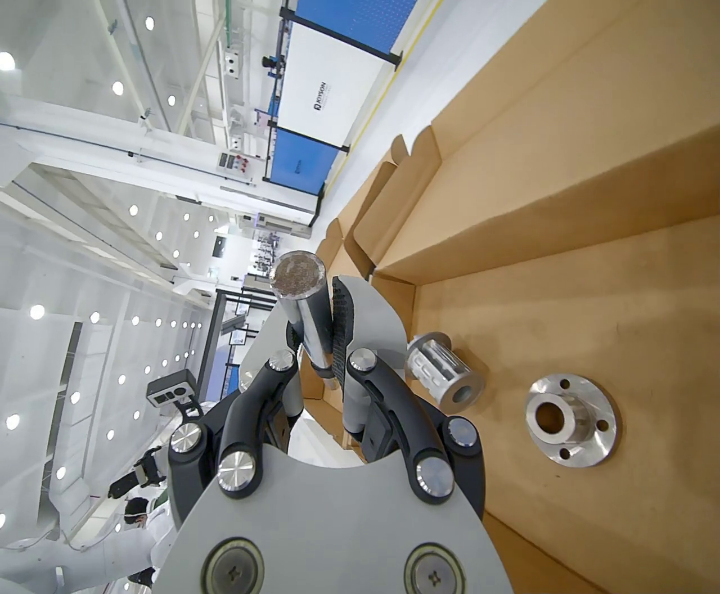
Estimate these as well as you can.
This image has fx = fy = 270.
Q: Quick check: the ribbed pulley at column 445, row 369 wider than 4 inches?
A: No
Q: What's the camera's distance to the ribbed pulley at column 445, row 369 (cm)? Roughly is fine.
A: 23 centimeters
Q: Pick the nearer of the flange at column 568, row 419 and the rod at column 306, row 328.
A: The rod
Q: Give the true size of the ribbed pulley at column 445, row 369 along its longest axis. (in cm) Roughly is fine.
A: 8 centimeters
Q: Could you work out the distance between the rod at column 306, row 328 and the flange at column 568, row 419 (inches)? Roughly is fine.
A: 6 inches
